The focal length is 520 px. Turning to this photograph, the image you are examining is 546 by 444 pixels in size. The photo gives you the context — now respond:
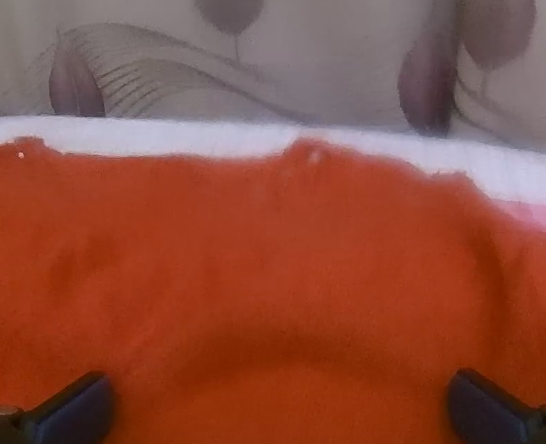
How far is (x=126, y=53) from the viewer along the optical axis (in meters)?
0.365

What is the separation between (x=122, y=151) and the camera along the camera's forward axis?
0.327m

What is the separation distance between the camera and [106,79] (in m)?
0.378

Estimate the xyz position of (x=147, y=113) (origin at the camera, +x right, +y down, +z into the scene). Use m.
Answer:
(-0.097, -0.084, 0.384)

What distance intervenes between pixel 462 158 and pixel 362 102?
81 millimetres

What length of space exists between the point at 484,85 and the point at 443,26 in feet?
0.158

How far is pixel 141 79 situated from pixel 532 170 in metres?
0.285

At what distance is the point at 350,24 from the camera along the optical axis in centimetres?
32.4

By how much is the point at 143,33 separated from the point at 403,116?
7.76 inches

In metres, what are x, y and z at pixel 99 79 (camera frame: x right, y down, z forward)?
(-0.136, -0.113, 0.378)

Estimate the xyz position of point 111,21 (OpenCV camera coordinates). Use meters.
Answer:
(-0.121, -0.151, 0.353)

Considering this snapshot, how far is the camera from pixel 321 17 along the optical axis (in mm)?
327

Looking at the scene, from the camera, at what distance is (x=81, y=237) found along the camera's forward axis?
0.184 m

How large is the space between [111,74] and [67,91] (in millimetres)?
44

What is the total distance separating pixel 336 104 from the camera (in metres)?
0.354

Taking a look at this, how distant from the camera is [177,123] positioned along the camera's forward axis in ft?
1.213

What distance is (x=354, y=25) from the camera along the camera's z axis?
0.324 meters
